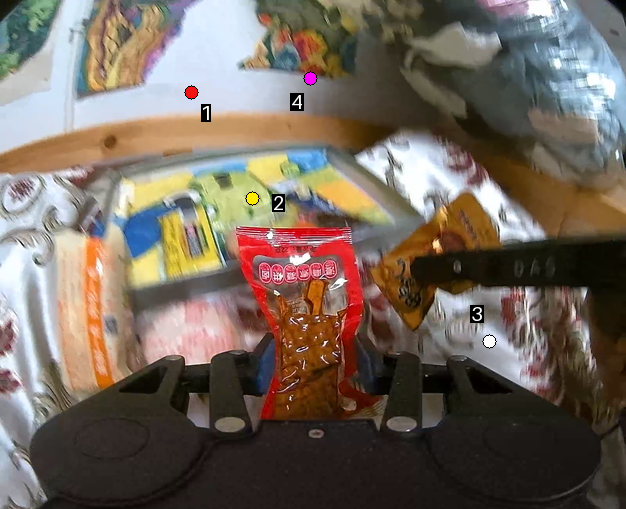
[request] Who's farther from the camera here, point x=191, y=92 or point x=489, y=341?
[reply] point x=191, y=92
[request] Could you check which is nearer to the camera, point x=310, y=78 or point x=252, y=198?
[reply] point x=252, y=198
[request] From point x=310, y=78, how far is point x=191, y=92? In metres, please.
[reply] approximately 0.224 metres
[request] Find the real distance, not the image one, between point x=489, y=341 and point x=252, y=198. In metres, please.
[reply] approximately 0.331 metres
